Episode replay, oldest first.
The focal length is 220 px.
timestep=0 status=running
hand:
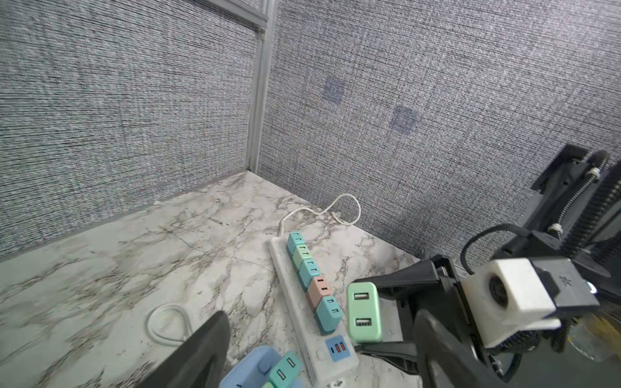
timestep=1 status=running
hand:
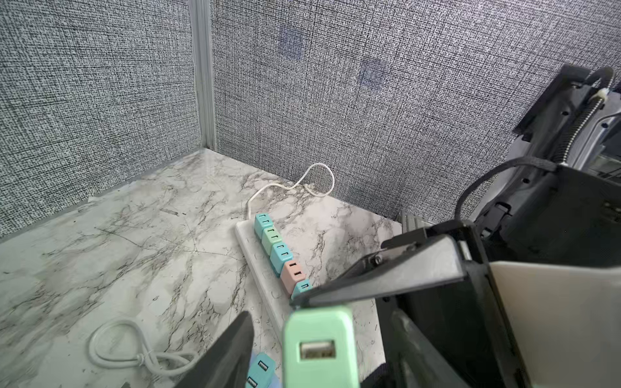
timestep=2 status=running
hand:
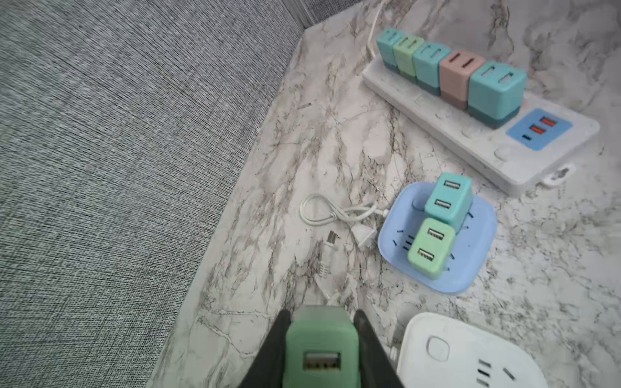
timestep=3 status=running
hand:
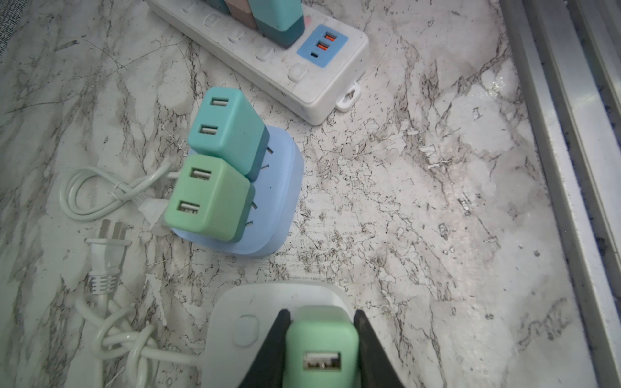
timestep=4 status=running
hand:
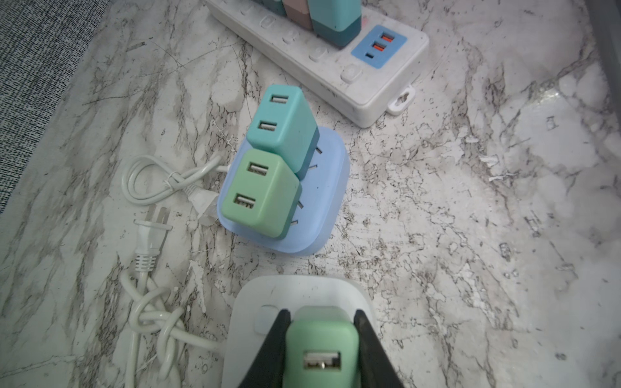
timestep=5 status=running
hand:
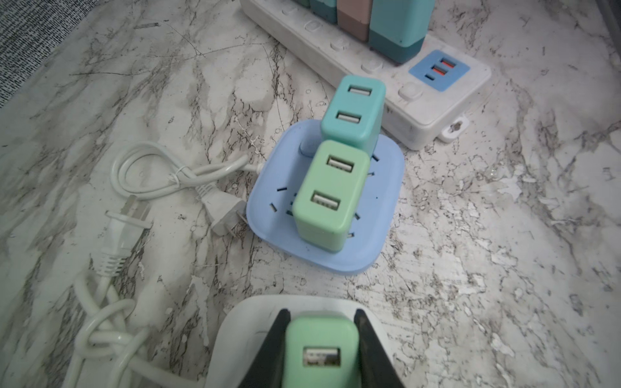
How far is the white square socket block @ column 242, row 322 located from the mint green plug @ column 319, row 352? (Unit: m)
0.074m.
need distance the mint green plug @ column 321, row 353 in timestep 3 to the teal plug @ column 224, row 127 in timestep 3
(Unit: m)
0.111m.
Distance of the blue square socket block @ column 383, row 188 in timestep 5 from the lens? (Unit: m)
0.120m.
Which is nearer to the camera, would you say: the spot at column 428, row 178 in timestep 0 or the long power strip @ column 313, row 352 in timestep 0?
The long power strip @ column 313, row 352 in timestep 0.
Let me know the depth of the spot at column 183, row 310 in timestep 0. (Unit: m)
0.358m.
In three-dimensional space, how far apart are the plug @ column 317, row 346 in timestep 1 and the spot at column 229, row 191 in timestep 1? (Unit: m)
0.559m.
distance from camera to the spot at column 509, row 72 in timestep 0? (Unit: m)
0.512m.
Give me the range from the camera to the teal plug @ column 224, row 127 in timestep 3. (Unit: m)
0.120m.
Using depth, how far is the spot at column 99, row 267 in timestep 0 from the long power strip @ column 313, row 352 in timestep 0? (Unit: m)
0.394m.
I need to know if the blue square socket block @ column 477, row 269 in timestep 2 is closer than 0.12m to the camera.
No.
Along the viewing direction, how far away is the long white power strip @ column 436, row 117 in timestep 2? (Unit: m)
0.265m.
